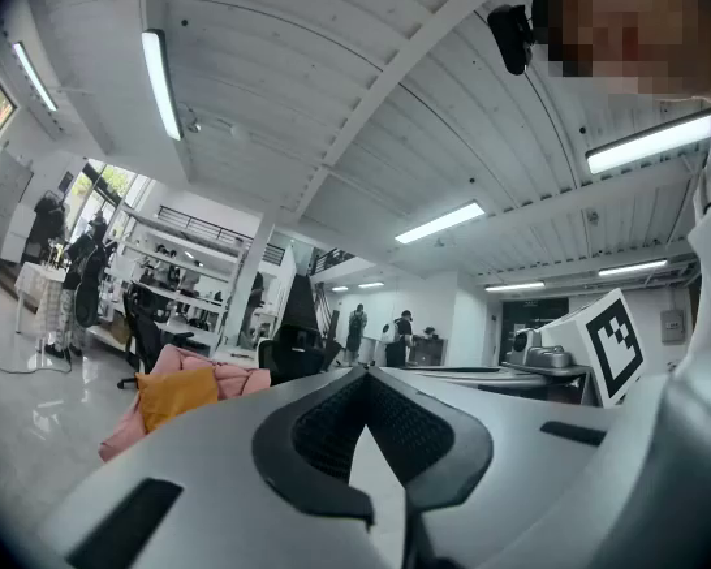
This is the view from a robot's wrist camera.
the spot at pixel (421, 296) depth estimate:
4.53 m
deeper object, the spot at pixel (259, 207) vs the spot at pixel (444, 201):
The spot at pixel (259, 207)
sensor-to-spot at pixel (330, 327) distance:
5.56 m
range to the spot at pixel (465, 229):
2.58 m
measured depth of the spot at pixel (393, 192):
2.27 m
the spot at pixel (231, 246) camera depth:
2.35 m
